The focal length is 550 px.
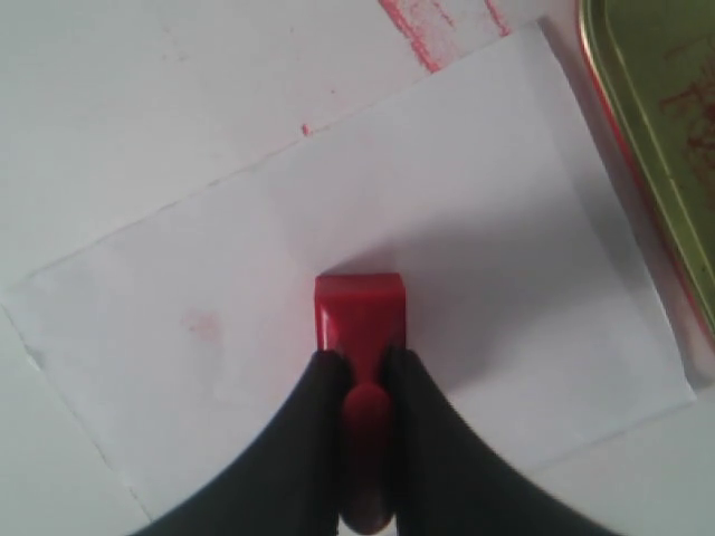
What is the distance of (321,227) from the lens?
13.3 cm

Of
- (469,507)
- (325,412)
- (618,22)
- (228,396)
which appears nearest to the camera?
(469,507)

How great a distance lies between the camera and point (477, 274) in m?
0.14

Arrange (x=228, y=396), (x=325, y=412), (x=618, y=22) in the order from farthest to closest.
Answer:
(x=228, y=396) > (x=618, y=22) > (x=325, y=412)

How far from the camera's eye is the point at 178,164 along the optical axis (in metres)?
0.13

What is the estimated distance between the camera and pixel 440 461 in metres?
0.07

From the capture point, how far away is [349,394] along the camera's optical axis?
0.334 ft

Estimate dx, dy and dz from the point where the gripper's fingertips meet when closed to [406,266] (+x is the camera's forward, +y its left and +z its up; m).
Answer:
(0.016, -0.011, 0.026)

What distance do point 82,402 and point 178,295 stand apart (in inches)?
1.52

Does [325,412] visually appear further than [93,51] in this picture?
No

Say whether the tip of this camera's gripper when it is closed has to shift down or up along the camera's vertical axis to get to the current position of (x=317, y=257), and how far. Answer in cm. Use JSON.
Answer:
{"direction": "up", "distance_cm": 2.8}

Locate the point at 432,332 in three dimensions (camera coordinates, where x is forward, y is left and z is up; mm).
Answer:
(140, -20, -23)

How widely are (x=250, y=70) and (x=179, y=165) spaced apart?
27 millimetres

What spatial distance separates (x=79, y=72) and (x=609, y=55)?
11.7 cm

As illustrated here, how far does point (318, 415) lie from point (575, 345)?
0.08 m

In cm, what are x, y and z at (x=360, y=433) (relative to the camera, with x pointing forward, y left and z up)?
(9.9, -0.1, -3.4)

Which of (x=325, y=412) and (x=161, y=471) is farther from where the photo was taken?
(x=161, y=471)

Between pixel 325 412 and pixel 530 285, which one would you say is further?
pixel 530 285

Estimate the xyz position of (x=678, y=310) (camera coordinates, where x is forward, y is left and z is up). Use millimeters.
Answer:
(141, -82, -17)

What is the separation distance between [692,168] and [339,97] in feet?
0.28

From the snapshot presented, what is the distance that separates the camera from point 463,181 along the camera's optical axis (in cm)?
13.1

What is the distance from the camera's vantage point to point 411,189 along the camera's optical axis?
131 millimetres

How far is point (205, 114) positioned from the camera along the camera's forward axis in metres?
0.13

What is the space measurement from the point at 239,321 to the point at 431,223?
0.05 meters

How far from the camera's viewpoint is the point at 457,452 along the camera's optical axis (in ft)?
0.25

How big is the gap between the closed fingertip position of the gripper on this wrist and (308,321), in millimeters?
26

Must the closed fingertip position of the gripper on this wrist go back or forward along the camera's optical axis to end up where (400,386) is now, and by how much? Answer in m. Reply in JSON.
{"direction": "back", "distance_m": 0.023}
